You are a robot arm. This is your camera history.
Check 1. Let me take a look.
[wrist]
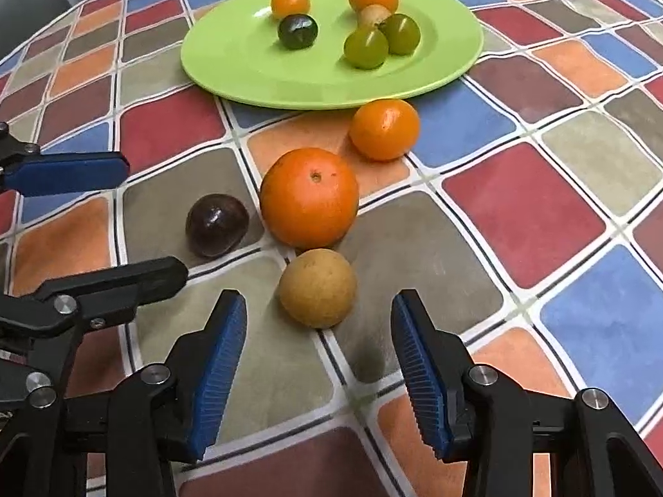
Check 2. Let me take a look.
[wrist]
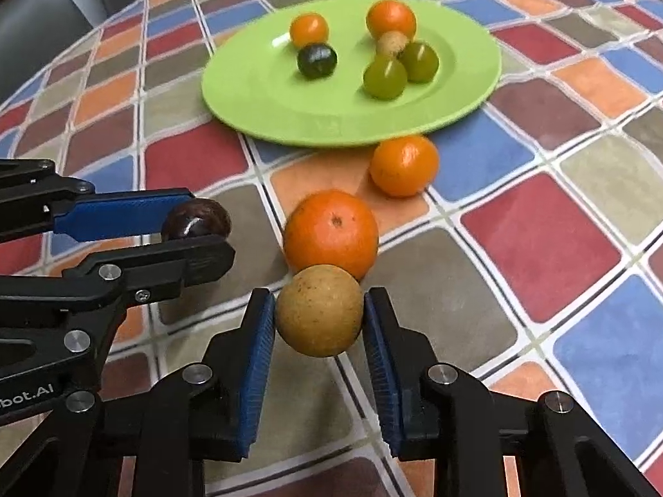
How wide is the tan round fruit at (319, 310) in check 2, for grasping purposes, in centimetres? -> 2.5 cm
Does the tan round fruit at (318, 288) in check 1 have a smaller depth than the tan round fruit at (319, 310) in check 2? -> no
